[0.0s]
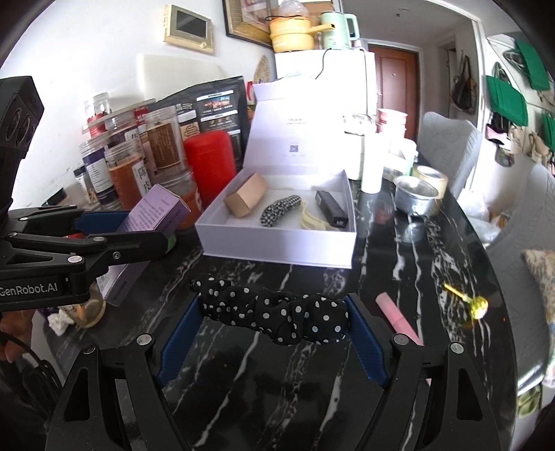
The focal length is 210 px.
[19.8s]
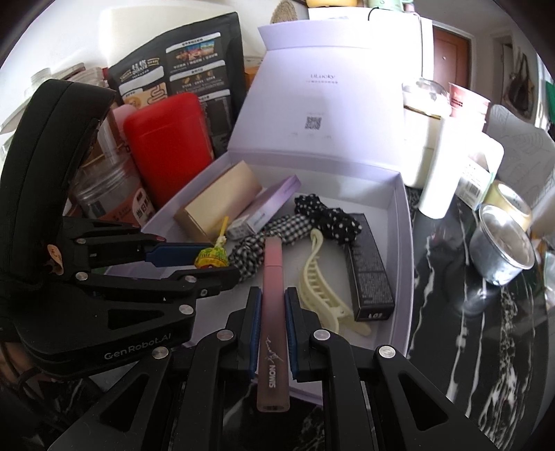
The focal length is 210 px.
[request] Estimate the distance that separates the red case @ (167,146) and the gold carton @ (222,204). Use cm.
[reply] 9.2 centimetres.
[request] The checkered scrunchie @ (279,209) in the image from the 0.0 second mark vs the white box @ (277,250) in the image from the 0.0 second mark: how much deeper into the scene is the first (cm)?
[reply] 7.2 centimetres.
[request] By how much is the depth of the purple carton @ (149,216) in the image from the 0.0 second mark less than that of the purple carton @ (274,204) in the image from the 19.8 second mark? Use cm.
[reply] 7.6 centimetres.
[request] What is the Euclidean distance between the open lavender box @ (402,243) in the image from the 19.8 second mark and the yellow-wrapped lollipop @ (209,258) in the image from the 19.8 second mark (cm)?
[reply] 14.9 centimetres.
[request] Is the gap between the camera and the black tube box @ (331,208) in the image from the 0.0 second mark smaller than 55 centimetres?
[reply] Yes.
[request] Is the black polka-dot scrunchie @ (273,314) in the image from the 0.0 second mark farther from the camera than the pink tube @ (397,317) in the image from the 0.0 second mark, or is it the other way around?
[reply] The pink tube.
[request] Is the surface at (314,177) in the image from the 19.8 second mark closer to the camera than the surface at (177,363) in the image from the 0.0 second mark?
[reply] No.
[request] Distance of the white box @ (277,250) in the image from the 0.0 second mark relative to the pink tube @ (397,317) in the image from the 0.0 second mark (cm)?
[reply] 17.4 centimetres.
